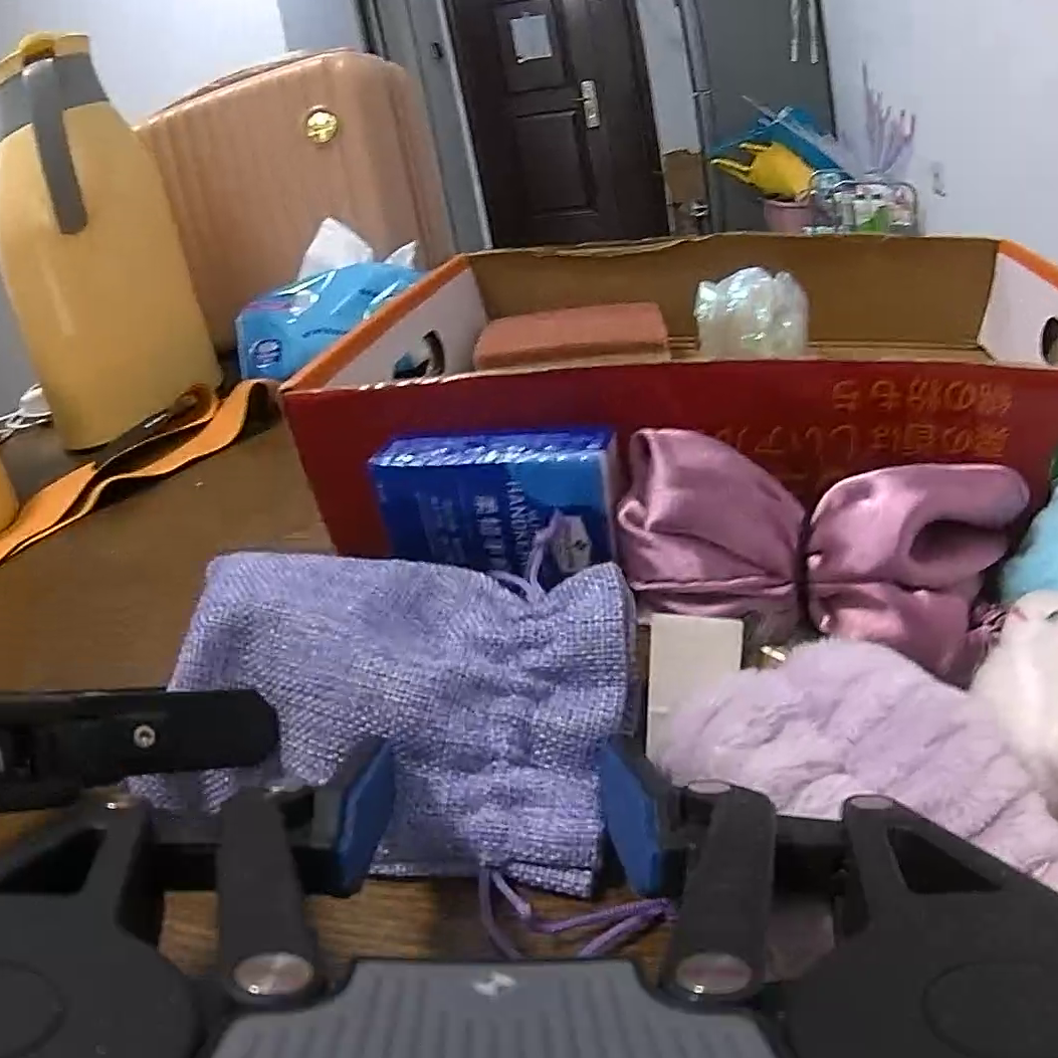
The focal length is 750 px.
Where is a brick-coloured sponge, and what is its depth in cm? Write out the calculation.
Position in the image: (577, 337)
Opposite edges: (475, 343), (668, 331)
Span in the image = sqrt((668 - 475)**2 + (343 - 331)**2) = 193 px
Real span ~ 10.1 cm
Distance from the camera = focal length * real span / span in the image = 750 * 10.1 / 193 = 39.2 cm
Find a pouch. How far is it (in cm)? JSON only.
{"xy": [426, 658], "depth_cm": 17.5}
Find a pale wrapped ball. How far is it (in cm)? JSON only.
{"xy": [753, 311], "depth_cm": 35.2}
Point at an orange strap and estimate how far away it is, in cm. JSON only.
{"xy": [94, 477], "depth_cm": 40.6}
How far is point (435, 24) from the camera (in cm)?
369.2
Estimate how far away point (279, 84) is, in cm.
46.7
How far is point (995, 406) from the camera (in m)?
0.19
